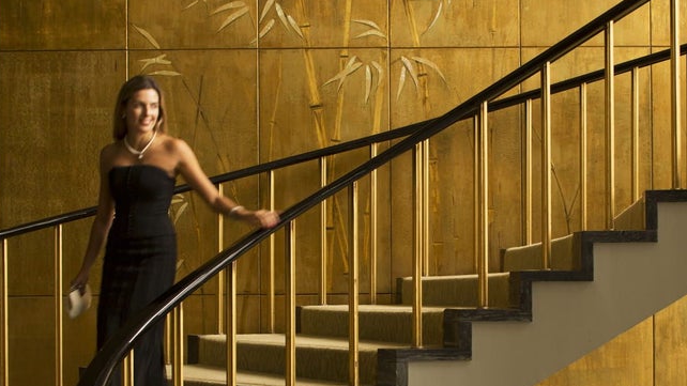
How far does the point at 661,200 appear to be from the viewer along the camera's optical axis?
12.6 feet

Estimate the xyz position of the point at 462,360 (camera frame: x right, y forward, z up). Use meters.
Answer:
(0.46, 3.92, -0.65)

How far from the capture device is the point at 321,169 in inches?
231

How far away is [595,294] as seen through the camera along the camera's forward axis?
389 cm

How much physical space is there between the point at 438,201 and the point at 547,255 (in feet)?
7.03

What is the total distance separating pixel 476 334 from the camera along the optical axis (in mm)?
3934

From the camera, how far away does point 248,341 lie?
4879 millimetres

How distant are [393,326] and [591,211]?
201 centimetres

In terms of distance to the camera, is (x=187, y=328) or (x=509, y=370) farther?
(x=187, y=328)

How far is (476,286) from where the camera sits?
4.58 meters

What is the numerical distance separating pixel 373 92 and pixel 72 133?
185 cm

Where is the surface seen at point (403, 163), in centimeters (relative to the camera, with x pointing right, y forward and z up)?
(37, 623, 18)

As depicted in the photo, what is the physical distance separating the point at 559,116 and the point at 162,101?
3168mm

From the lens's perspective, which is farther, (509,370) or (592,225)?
(592,225)

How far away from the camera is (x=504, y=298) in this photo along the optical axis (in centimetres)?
423

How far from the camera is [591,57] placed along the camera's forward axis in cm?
615

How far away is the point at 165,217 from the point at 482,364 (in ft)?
4.35

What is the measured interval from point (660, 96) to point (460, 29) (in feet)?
4.22

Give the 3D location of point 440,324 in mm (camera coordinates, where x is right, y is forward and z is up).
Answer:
(399, 4199, -542)

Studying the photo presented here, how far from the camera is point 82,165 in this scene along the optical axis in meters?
6.34

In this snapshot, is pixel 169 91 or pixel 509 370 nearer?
pixel 509 370
